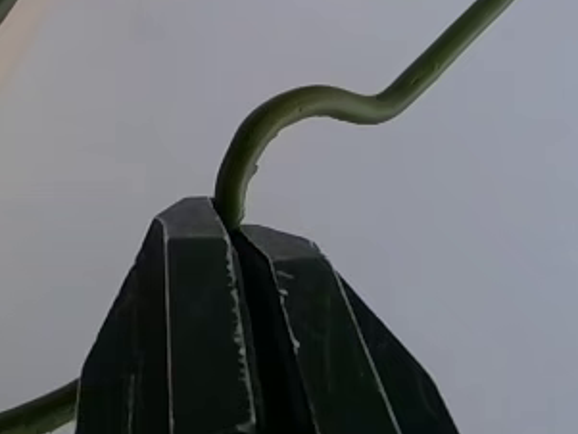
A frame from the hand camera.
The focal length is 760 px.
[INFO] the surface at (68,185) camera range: 66.3 centimetres
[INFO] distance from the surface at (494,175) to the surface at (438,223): 6.3 centimetres
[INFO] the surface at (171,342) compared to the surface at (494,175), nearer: the surface at (171,342)
